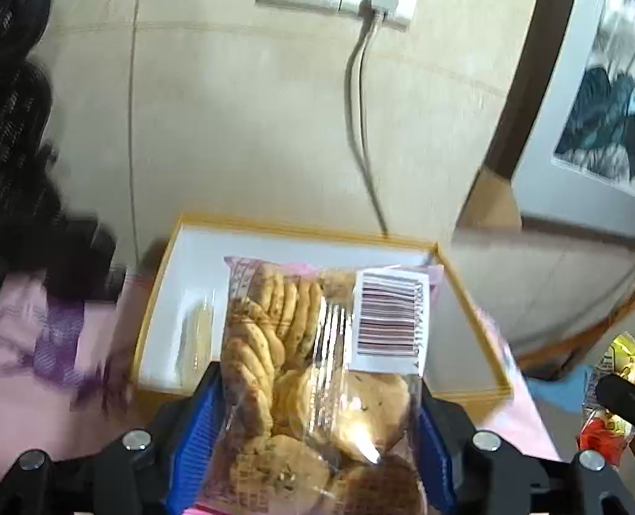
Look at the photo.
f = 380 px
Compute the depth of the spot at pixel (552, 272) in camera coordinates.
Around 70.6 cm.
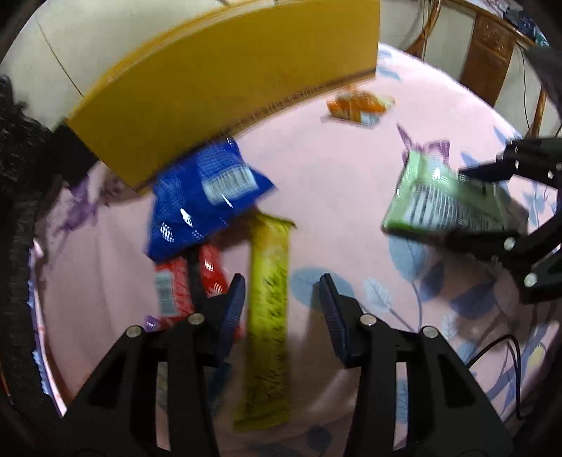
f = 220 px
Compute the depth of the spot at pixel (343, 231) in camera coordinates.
Around 14.3 cm.
